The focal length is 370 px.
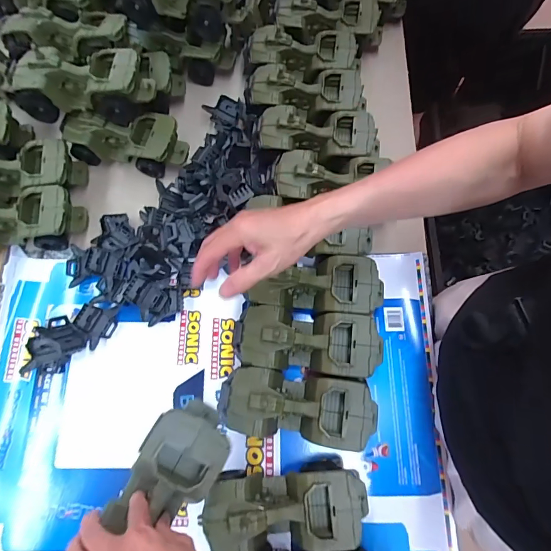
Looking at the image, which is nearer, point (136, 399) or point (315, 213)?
point (315, 213)

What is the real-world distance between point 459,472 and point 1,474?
1.848ft

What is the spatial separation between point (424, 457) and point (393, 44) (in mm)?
729

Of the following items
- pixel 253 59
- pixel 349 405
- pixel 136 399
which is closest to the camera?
pixel 349 405

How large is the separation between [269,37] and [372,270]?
41.3 centimetres

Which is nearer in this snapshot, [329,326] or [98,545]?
[98,545]

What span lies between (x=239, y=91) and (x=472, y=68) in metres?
0.918

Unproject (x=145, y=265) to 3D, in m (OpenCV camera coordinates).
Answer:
(-0.179, -0.013, 0.506)

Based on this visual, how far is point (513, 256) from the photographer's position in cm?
102.5

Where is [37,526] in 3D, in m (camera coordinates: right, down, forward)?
(-0.301, 0.319, 0.467)

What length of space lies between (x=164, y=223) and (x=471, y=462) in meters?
0.475

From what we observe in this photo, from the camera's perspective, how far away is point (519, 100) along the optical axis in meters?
1.294

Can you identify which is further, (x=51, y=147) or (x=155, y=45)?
(x=155, y=45)

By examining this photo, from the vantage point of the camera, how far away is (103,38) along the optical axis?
1.754 ft

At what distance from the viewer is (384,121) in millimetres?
923

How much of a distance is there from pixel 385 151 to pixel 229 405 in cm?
82.3

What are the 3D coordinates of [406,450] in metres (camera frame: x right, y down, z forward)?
(0.174, 0.232, 0.487)

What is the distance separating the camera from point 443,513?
0.463 m

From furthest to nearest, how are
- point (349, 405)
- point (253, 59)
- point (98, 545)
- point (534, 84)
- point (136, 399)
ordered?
point (534, 84)
point (253, 59)
point (136, 399)
point (349, 405)
point (98, 545)

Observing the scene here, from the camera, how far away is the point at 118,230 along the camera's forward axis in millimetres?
565

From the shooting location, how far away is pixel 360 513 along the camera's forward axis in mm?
409

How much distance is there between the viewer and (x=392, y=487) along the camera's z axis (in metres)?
0.474

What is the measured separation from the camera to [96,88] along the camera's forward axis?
502 mm
